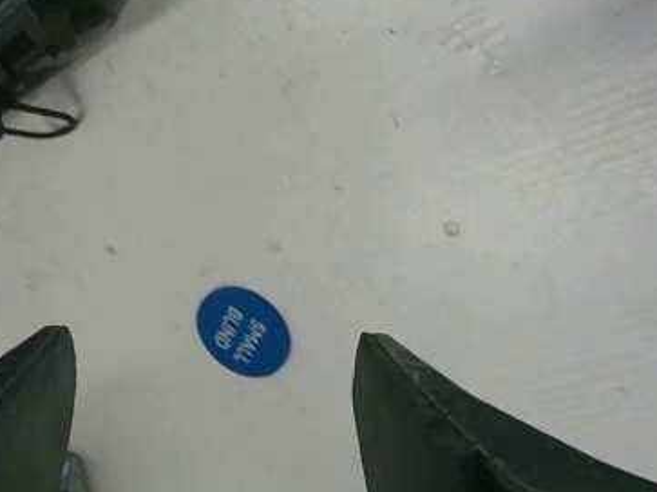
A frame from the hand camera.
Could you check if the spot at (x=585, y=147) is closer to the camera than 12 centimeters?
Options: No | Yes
No
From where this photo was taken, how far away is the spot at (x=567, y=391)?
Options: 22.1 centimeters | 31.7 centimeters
31.7 centimeters
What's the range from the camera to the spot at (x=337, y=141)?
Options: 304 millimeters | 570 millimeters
304 millimeters
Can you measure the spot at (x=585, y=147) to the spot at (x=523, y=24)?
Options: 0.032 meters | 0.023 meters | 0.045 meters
0.045 meters
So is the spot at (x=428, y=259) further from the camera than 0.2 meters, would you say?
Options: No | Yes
Yes
